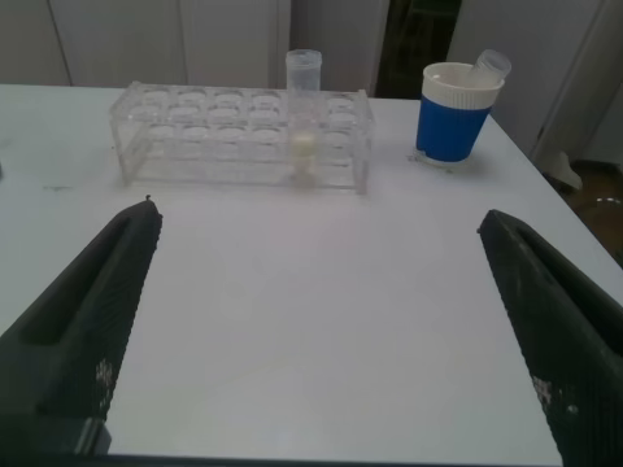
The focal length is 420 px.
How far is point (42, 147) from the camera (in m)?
0.47
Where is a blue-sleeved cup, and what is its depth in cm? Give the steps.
Pixel: (457, 104)
Edge pixels: (426, 159), (469, 64)
Size in the image = sqrt((469 - 426)**2 + (159 - 64)**2) = 104 px
Real size ~ 10.6 cm
Distance from the camera = focal length * real size / size in the image = 420 * 10.6 / 104 = 42.8 cm
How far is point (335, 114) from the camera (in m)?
0.41
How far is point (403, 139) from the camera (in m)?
0.51
